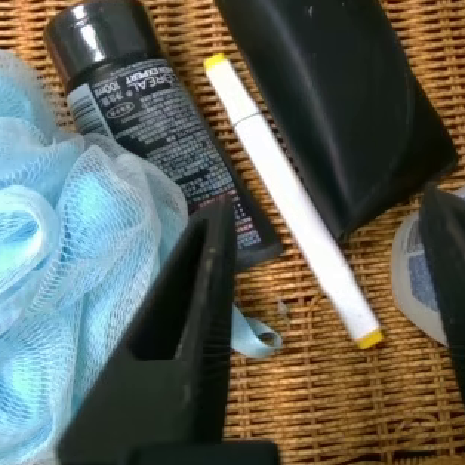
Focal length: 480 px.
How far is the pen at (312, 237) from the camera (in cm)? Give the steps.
Actual span ~ 15.7 cm
Opposite edges: (213, 57), (372, 344)
Span in the image = sqrt((372 - 213)**2 + (344 - 57)**2) = 328 px
Depth = focal length * actual span / span in the image = 480 * 15.7 / 328 = 23.0 cm
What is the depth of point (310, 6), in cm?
20.6
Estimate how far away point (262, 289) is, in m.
0.225
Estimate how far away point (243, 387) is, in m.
0.220
